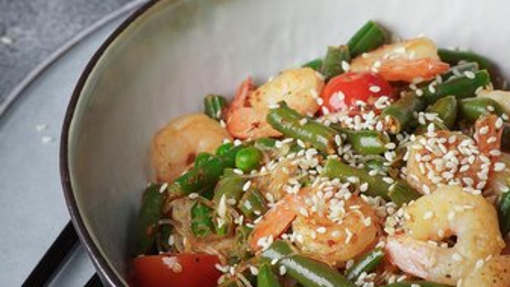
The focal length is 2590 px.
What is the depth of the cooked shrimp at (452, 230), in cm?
79.4
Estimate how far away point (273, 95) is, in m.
0.869
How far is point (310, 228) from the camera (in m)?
0.807
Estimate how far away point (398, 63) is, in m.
0.869
